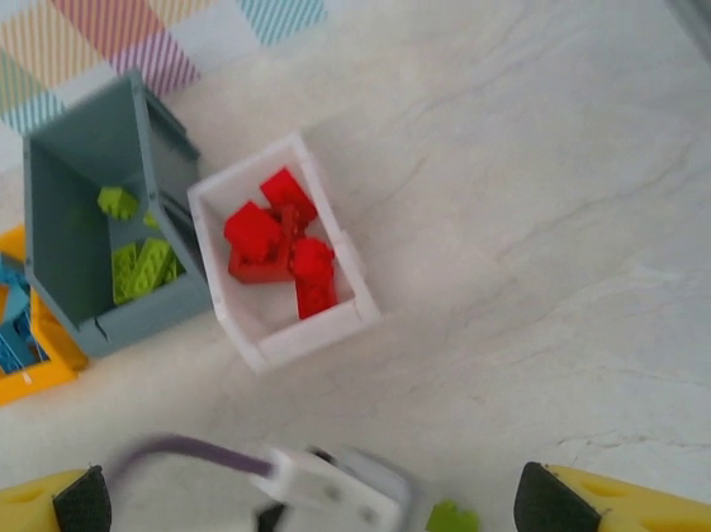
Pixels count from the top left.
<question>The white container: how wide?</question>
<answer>11.9 cm</answer>
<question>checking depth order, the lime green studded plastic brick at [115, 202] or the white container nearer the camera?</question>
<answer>the white container</answer>
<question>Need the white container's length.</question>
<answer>18.6 cm</answer>
